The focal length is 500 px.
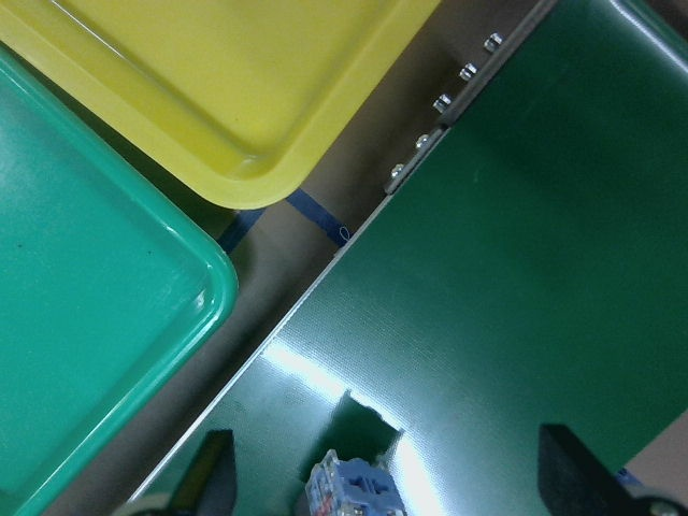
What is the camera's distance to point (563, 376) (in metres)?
0.204

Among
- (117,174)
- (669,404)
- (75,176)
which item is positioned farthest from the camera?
(75,176)

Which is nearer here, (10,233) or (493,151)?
(493,151)

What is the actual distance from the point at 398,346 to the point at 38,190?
21.1cm

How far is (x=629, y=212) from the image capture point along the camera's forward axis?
18.9cm

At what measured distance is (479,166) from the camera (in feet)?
0.619

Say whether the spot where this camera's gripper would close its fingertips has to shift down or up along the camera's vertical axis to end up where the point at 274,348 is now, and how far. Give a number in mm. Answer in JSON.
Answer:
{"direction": "up", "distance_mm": 20}

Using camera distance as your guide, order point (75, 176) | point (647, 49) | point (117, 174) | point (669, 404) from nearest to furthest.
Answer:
point (647, 49)
point (669, 404)
point (117, 174)
point (75, 176)

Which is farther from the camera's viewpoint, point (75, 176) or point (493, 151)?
point (75, 176)

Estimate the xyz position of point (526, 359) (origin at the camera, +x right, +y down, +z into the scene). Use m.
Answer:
(0.073, 0.041, 0.204)

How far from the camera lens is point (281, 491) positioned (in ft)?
0.738

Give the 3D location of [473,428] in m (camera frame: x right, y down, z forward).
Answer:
(0.054, 0.072, 0.212)

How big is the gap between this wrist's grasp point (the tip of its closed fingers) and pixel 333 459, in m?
0.062

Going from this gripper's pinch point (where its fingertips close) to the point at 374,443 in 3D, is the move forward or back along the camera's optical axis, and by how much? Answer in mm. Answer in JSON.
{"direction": "forward", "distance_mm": 56}

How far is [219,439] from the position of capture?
0.450 ft

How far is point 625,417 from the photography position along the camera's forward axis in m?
0.205

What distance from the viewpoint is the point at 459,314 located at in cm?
20.2

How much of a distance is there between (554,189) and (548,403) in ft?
0.289

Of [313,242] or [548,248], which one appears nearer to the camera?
[548,248]

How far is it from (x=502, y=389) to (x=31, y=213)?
0.258m

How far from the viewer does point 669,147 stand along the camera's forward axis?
0.601ft

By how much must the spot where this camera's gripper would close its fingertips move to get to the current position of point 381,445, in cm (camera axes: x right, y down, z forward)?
(0.3, 2.3, 5.6)

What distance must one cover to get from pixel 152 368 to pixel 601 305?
0.718 ft

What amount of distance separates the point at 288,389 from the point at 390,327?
0.052 m

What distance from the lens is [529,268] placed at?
19.6 centimetres

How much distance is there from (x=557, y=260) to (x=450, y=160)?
0.057 m

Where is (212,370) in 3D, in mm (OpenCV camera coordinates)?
(-77, 65, 289)
